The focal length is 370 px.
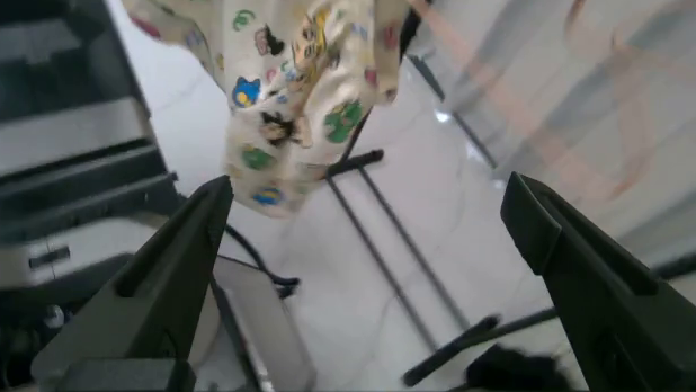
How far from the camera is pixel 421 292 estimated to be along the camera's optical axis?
120.6 cm

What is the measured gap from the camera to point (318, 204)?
126.3 centimetres

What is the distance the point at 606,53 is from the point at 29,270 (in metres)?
1.502

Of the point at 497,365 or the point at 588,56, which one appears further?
the point at 588,56

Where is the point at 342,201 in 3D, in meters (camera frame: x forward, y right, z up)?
(1.301, -0.020, -0.018)

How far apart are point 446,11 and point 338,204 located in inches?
40.41

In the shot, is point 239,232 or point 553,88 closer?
point 239,232

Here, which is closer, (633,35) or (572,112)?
(633,35)

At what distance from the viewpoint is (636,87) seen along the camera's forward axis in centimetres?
114.6

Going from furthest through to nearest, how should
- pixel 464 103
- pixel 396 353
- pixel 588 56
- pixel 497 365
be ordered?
pixel 464 103 > pixel 588 56 > pixel 396 353 > pixel 497 365

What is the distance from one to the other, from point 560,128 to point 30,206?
4.955 feet

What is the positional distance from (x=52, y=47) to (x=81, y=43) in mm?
26

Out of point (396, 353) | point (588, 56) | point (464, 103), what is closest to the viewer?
point (396, 353)

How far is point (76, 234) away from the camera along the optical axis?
294 mm

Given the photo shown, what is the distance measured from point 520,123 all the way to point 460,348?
933 millimetres

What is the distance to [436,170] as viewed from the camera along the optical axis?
4.989 feet

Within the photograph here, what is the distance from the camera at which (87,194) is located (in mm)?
319

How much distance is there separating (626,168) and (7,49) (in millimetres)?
1559

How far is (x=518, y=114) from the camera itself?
1503mm

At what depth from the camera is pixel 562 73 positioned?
1.315m

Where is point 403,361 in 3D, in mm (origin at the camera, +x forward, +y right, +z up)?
(1071, 163, -485)

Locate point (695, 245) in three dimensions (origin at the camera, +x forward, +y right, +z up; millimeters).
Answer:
(1041, 987, -139)

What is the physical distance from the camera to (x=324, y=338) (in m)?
1.041
